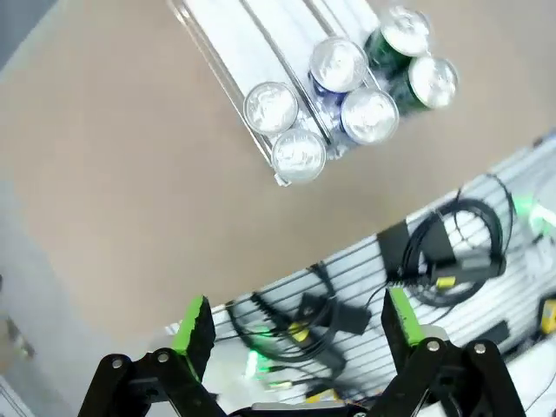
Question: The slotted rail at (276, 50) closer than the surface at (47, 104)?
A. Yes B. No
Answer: A.

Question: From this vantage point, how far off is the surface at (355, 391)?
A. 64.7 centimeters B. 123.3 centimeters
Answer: A.

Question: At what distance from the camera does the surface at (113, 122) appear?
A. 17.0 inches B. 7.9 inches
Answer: A.

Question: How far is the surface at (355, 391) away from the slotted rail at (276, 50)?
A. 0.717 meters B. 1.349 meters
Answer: A.

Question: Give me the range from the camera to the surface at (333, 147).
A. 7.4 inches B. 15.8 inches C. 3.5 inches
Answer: B.

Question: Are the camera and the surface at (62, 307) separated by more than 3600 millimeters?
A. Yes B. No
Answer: B.

